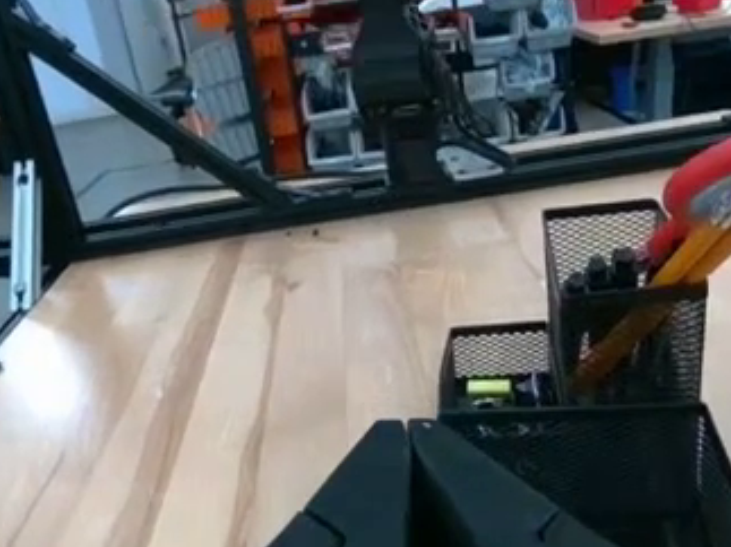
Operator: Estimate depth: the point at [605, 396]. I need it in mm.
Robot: 306 millimetres
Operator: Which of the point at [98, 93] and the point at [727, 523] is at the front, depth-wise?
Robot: the point at [727, 523]
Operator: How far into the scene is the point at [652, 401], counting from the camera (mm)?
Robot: 293 millimetres
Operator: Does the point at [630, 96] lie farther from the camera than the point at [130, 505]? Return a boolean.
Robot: true
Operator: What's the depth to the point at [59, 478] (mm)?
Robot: 381 millimetres
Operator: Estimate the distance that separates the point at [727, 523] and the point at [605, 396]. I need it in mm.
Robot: 64 millimetres
